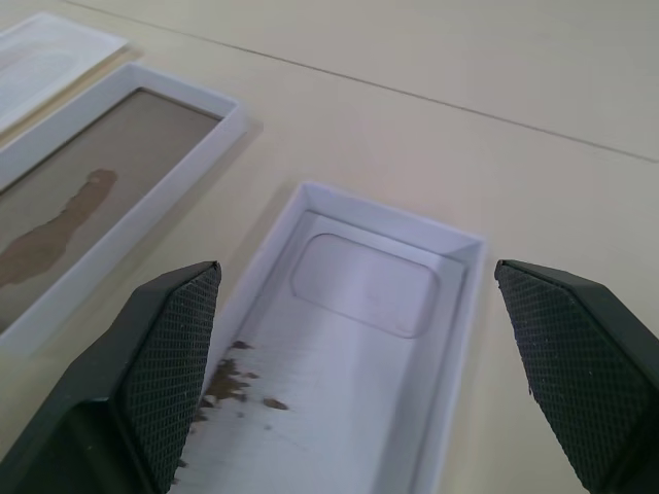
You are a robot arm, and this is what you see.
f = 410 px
Depth comparison of the spot at pixel column 340, row 224 and the spot at pixel column 37, row 351: the farther is the spot at pixel column 340, row 224.
With the lid seen at column 340, row 351 set to zero depth, the spot at pixel column 146, row 115 sits at 84 millimeters.
The lid seen at column 340, row 351 and the spot at pixel column 325, row 312 are 20 millimeters apart.
Seen from the camera, the spot at pixel column 322, row 379 lies at a depth of 172 millimeters.
The Euclidean distance from the spot at pixel column 146, row 115 to the spot at pixel column 37, row 351 measures 161 millimeters.
Of the two, the spot at pixel column 323, row 423 and the spot at pixel column 136, row 222, the farther is the spot at pixel column 136, row 222.
The straight-line distance between the spot at pixel column 323, row 423 and the spot at pixel column 340, row 224 is 99 millimeters.
In camera coordinates, the spot at pixel column 325, row 312 has a depth of 189 millimeters.
